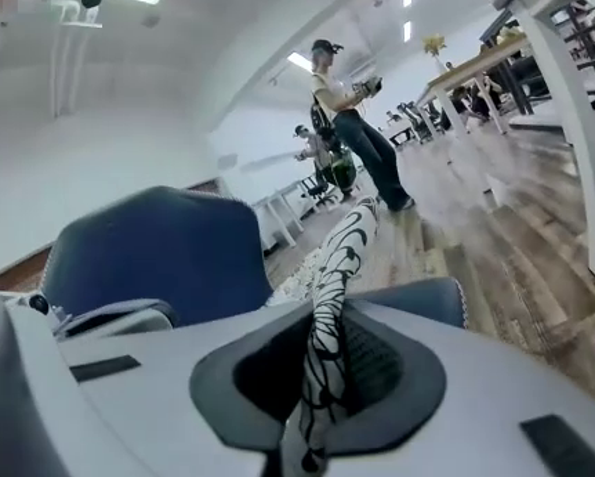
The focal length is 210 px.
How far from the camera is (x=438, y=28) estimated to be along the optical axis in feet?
10.265

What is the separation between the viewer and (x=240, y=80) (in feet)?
7.295

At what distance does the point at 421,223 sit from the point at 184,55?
3899 millimetres

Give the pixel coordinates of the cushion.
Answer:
(344,248)

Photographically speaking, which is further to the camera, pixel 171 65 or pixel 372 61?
pixel 372 61

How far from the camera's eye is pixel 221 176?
3100mm

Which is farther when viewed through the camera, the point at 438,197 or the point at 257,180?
the point at 257,180

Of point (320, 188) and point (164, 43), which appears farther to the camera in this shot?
point (320, 188)

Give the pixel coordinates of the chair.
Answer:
(159, 253)

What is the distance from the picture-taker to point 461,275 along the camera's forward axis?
709mm

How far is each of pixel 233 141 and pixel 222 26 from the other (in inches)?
76.33

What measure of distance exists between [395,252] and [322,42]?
1673 millimetres

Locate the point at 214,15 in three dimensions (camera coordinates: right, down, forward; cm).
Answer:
(-123.9, -283.9, 175.9)

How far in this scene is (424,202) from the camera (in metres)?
1.494

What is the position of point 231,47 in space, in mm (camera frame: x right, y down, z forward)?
(-967, -2423, 2013)

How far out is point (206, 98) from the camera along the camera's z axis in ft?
8.458

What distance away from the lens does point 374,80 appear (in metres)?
1.131

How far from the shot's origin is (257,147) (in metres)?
3.965

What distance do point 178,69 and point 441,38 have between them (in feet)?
11.936
